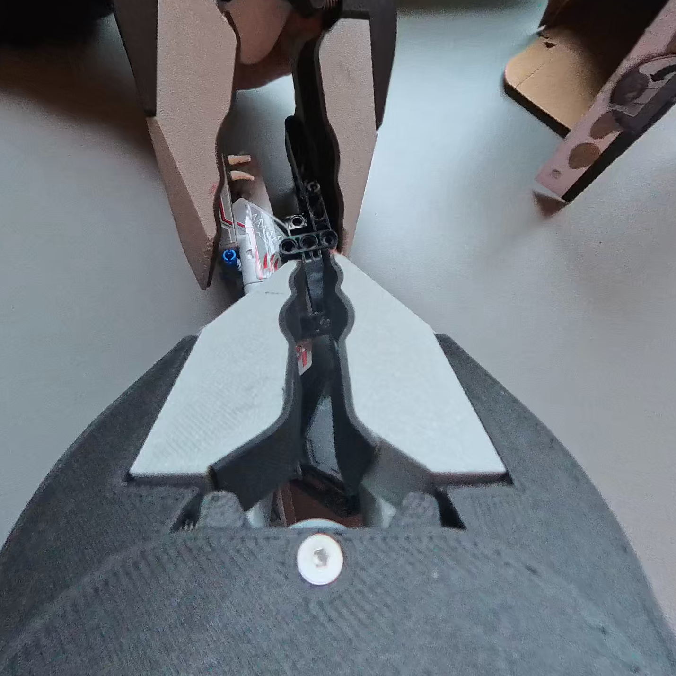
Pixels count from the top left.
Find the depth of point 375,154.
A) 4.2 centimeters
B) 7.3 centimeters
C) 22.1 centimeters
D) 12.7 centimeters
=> C) 22.1 centimeters
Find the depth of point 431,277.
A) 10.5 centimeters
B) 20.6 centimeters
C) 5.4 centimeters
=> B) 20.6 centimeters
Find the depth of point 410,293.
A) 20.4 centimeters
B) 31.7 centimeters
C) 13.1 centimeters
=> A) 20.4 centimeters
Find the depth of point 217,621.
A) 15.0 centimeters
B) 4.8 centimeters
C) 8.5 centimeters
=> B) 4.8 centimeters
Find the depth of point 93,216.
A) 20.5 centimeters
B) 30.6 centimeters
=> A) 20.5 centimeters
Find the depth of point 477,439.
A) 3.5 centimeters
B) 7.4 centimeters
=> B) 7.4 centimeters
